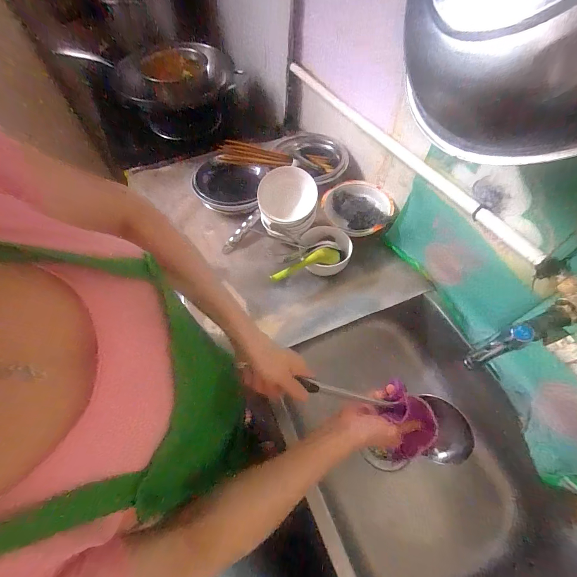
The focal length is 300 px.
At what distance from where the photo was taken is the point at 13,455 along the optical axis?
0.509 feet

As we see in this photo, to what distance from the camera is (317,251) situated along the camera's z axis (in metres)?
0.582

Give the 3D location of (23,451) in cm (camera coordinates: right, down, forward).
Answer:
(-14.0, 8.6, 15.9)

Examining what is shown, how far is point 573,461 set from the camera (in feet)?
1.438

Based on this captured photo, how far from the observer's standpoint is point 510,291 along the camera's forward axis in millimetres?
474

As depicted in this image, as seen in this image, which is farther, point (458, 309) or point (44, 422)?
point (458, 309)

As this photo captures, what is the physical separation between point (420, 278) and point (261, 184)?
36.9 centimetres

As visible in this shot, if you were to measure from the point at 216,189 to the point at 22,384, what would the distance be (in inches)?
25.78

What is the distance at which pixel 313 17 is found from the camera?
641mm

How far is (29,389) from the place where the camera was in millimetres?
173

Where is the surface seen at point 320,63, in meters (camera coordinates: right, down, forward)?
(0.086, -0.595, 0.795)

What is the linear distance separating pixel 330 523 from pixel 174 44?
116.2cm

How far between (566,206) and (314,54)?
2.304 ft

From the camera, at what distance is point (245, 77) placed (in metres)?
0.837

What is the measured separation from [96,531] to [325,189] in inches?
25.46

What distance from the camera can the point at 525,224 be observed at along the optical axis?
16.05 inches

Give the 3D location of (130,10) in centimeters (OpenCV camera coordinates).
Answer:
(-41.2, -72.4, 78.3)

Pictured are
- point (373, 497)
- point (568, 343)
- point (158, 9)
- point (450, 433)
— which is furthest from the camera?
point (158, 9)

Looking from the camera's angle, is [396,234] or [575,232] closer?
[575,232]

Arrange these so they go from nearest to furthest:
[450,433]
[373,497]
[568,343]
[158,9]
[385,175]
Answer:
[568,343] < [450,433] < [373,497] < [385,175] < [158,9]

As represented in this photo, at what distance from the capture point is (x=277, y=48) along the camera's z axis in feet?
2.427

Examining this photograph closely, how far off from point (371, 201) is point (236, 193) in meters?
0.326

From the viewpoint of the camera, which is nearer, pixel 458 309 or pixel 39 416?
pixel 39 416
